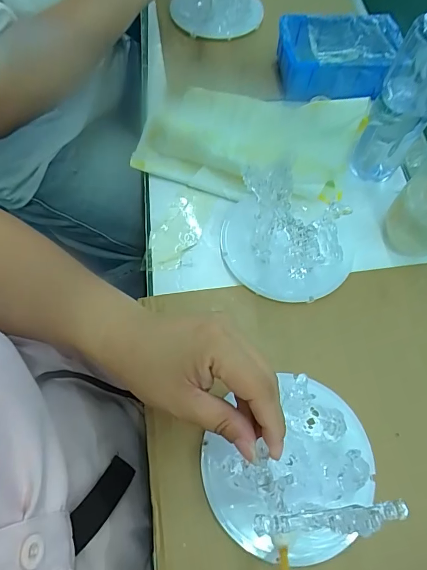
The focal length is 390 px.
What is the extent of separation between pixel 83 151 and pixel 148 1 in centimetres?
21.5

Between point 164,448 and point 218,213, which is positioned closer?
point 164,448

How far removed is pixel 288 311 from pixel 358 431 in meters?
0.113

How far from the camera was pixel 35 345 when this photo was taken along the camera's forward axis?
1.318 feet

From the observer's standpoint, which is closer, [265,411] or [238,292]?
[265,411]

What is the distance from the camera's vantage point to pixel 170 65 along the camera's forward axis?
55.2 cm

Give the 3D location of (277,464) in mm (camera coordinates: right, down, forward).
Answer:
(46, 131, 284)

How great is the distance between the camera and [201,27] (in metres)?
0.549

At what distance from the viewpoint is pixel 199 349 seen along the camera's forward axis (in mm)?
222

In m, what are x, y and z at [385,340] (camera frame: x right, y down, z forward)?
(0.154, 0.050, 0.349)

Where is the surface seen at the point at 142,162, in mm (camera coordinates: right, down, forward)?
(-77, -133, 423)

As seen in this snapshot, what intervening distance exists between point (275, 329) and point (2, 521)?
0.779 ft

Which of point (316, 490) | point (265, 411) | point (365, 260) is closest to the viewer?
point (265, 411)

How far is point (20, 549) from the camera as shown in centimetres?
18.9

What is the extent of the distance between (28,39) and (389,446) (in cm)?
63.0

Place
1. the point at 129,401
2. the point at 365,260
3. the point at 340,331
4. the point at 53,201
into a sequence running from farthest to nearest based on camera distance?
the point at 53,201
the point at 129,401
the point at 365,260
the point at 340,331

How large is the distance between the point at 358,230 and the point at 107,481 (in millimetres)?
330

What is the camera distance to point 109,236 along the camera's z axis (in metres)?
0.627

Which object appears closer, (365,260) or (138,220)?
(365,260)

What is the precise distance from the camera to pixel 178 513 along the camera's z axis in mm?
287

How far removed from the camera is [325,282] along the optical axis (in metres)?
0.370

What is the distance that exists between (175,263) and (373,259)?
0.200 meters

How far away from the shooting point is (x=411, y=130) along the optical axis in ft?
1.248
